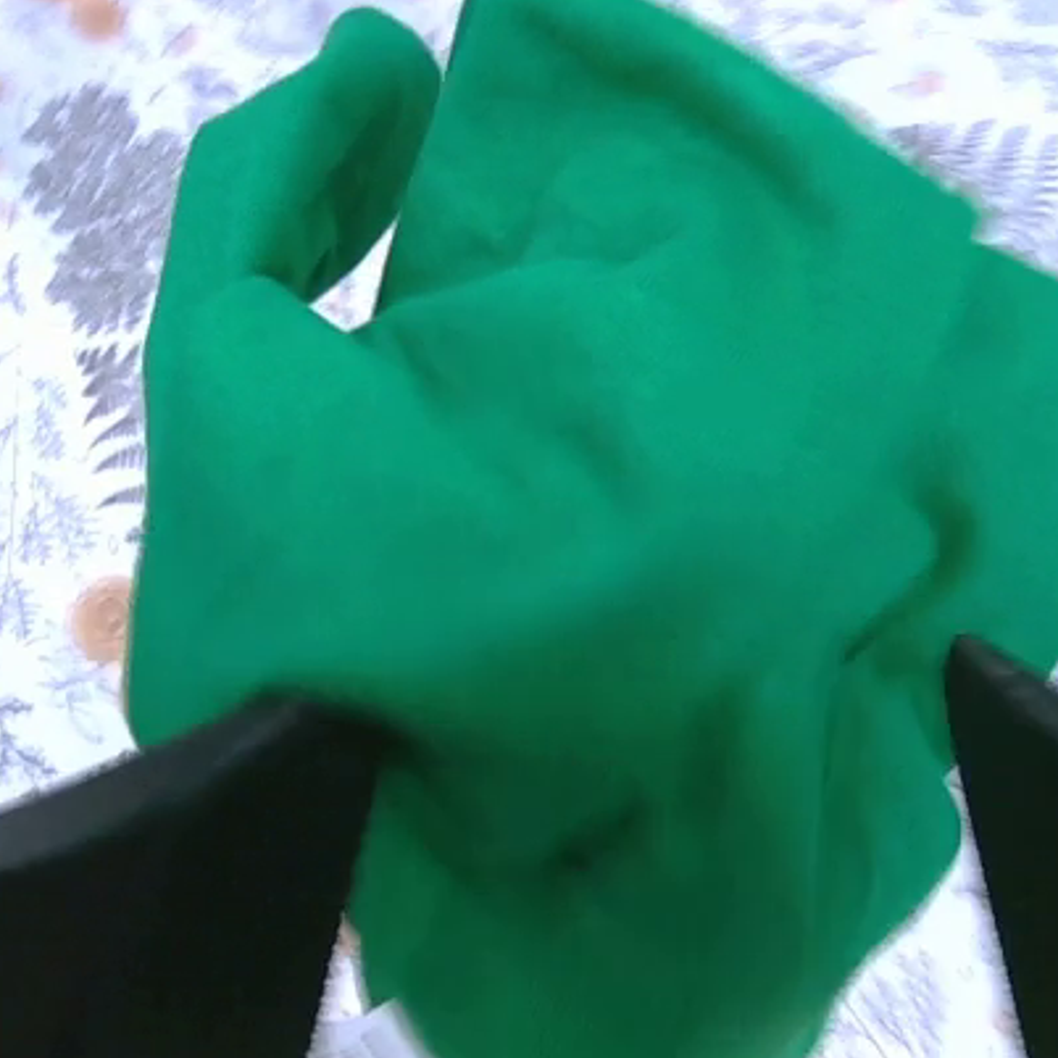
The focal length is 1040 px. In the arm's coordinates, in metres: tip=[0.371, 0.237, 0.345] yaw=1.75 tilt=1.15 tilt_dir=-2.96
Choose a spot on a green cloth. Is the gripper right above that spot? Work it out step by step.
Green cloth: pixel (509, 467)
Spot straight below the gripper: (667, 657)
Gap right in the image ≈ -0.020 m
Gap up in the image ≈ 0.021 m
Image right, in the arm's axes = (cos(yaw), sin(yaw)) = (cos(1.75), sin(1.75)) = (-0.178, 0.984)
Image up, in the arm's axes = (-sin(yaw), cos(yaw)) = (-0.984, -0.178)
Move = gap right · image right + gap up · image up = -0.020 · (-0.178, 0.984) + 0.021 · (-0.984, -0.178) = (-0.017, -0.023) m
New position = tip + move = (0.371, 0.237) + (-0.017, -0.023) = (0.354, 0.214) m
Distance to move = √((-0.017)² + (-0.023)²) = 0.029 m
Lined up (within 0.02 m)? 0.029 ≥ 0.02, so no
